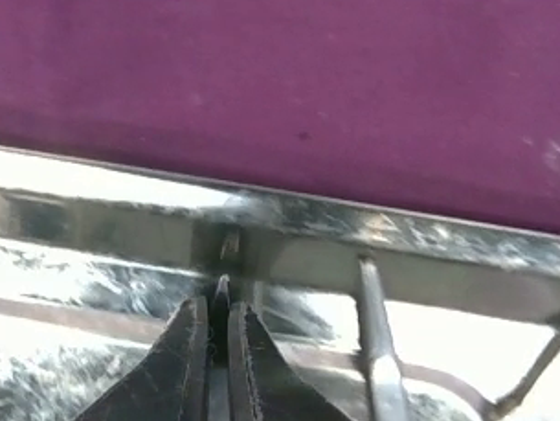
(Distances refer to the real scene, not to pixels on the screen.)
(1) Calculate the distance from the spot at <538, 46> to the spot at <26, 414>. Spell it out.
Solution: thirteen centimetres
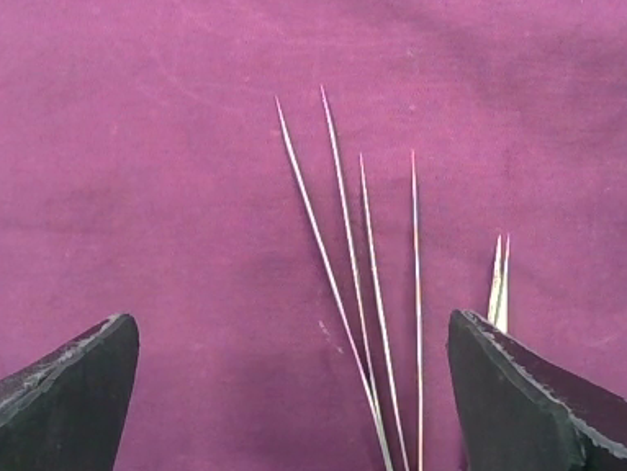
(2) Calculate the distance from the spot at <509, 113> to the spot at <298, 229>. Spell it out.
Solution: eight centimetres
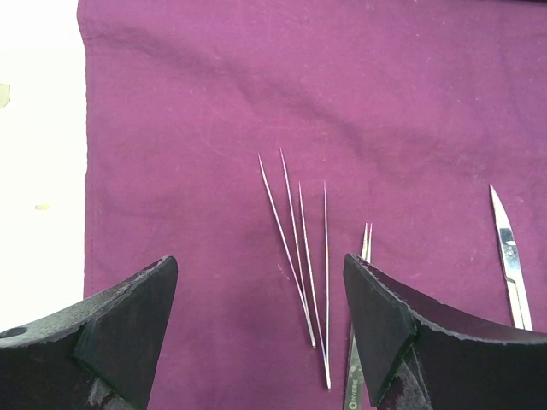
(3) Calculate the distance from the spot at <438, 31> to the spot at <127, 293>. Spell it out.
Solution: twenty-seven centimetres
